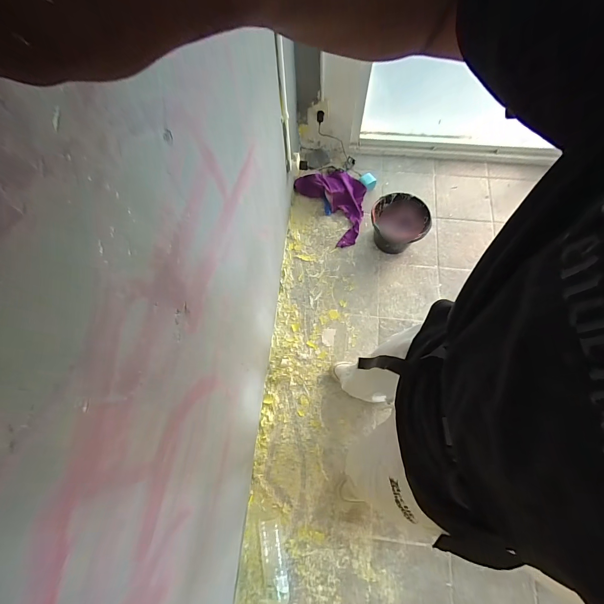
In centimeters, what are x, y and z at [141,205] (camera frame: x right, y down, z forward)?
(-19.4, -11.7, 37.1)

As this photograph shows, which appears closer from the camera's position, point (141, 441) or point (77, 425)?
point (77, 425)

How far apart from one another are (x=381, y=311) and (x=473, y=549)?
3.830 feet

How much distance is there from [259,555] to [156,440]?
1.072 metres

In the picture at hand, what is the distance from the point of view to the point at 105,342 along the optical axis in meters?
0.331

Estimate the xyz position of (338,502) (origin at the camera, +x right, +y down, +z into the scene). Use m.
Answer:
(0.149, 0.809, 1.235)

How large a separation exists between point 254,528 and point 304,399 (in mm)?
531

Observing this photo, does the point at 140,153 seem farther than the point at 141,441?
No

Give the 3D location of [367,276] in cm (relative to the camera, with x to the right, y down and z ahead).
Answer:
(34.3, -13.1, 159.4)

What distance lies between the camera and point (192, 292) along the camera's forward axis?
524mm

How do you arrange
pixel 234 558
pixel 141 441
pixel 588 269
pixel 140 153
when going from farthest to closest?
pixel 234 558
pixel 141 441
pixel 140 153
pixel 588 269

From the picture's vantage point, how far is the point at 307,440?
4.346 feet

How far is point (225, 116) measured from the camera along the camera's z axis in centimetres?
109.7

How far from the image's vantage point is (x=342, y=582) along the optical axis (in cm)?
114.2

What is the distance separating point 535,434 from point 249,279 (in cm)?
75.3

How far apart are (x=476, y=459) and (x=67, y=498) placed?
40.0 centimetres

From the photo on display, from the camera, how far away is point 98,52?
0.122 meters

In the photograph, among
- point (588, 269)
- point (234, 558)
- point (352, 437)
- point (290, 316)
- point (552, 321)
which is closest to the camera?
point (588, 269)

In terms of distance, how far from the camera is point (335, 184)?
172.4 centimetres

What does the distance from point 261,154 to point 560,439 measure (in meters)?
1.387

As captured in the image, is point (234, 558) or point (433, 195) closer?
point (234, 558)

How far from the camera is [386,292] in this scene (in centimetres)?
154.6

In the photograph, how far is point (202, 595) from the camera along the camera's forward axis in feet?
2.713
